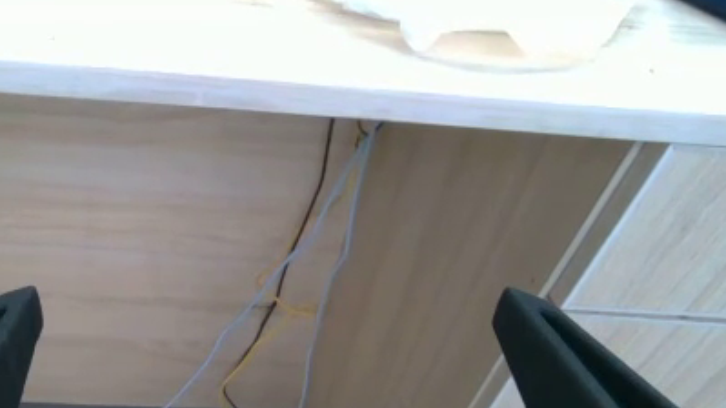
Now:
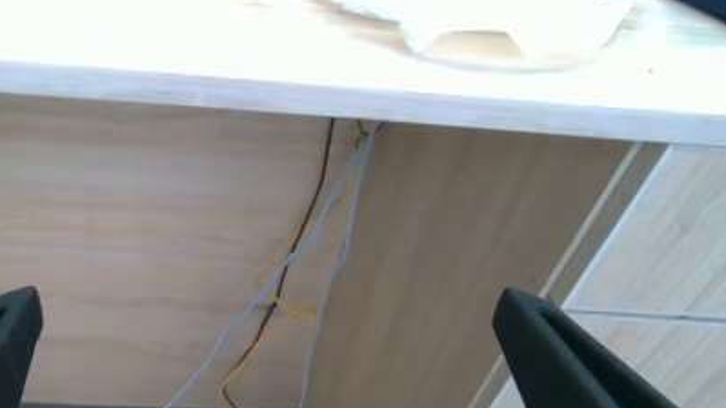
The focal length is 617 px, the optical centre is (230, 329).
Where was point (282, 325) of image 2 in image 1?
[282, 324]
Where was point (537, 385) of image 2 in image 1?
on the gripper
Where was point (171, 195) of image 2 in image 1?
[171, 195]
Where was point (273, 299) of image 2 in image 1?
[273, 299]
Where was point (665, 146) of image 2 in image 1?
[665, 146]
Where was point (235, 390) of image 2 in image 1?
[235, 390]
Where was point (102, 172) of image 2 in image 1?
[102, 171]
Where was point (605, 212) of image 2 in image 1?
[605, 212]
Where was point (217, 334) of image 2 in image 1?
[217, 333]
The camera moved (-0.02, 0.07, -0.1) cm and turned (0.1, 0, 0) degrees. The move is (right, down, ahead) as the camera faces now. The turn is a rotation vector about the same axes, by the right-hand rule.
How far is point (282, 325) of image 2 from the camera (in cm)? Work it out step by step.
Same point in image 1: (282, 324)
Lens distortion: small
Without the rotation = (282, 324) rotated by (-0.1, 0, 0) degrees = (282, 325)
Parallax in x = 282 - 282 = 0 px, too small to triangulate
Estimated depth ~ 113.4 cm
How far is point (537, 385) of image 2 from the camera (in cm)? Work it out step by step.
Same point in image 1: it moves with the camera, so can't triangulate
Estimated depth ~ 11.8 cm
